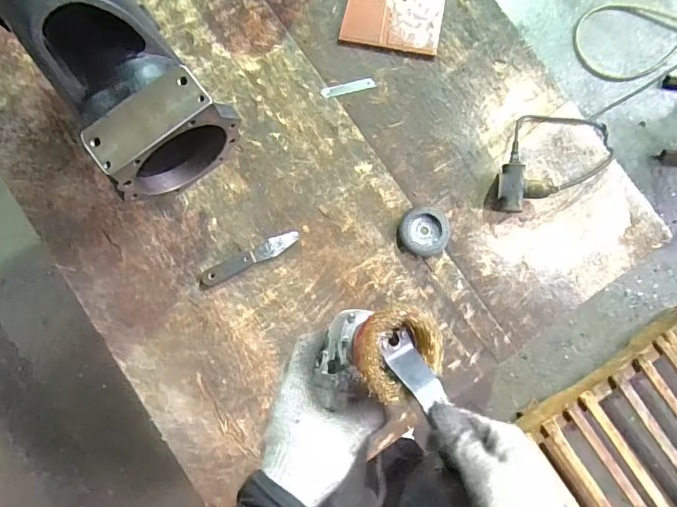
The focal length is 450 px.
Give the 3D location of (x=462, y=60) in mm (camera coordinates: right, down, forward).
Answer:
(232, -364, 852)

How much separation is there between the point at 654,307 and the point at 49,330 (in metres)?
1.710

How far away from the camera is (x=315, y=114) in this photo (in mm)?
828

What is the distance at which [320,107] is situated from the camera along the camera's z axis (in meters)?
0.830

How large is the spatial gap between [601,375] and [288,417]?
1.133m

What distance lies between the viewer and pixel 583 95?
1417 millimetres

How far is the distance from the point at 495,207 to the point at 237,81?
52.0cm

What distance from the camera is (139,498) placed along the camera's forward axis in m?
1.265

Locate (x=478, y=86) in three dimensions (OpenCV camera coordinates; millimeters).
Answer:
(264, -314, 852)

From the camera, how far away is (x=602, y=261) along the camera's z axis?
82.0 cm

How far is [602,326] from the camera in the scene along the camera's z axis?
1282 millimetres

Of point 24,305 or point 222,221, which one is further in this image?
point 24,305

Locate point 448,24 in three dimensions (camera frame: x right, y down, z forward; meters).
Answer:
(0.207, -0.432, 0.856)

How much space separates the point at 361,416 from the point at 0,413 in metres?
1.305

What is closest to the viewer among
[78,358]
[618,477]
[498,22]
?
[498,22]

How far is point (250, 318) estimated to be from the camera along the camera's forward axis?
787mm

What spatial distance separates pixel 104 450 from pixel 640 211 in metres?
1.403

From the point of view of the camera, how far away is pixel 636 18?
4.852 ft

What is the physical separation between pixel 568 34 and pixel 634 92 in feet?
0.915

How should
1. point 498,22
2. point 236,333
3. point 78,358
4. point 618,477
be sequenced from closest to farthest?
point 236,333, point 498,22, point 618,477, point 78,358

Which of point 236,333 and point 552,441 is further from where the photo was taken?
point 552,441

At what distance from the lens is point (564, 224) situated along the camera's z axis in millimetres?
822

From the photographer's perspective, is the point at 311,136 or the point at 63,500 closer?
the point at 311,136
